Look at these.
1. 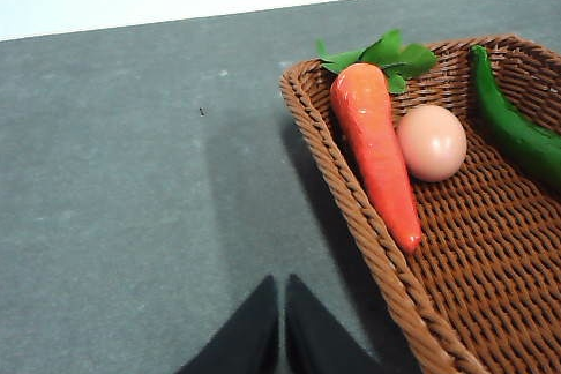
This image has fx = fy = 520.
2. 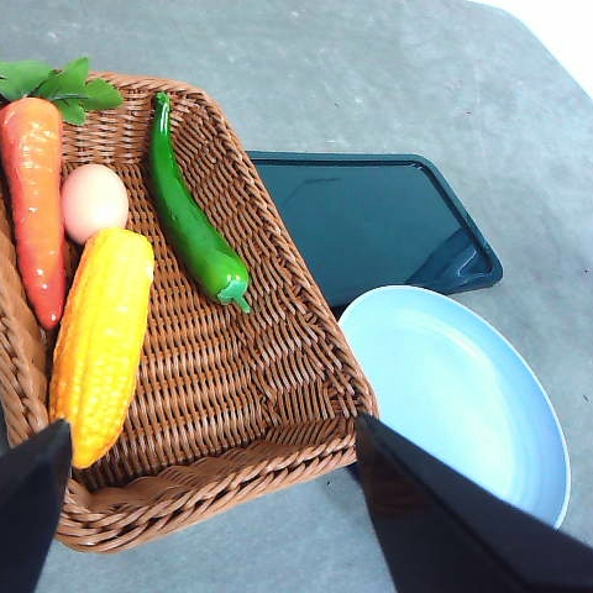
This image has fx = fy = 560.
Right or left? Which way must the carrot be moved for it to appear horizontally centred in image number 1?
Left.

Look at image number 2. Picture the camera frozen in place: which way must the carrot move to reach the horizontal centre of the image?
Right.

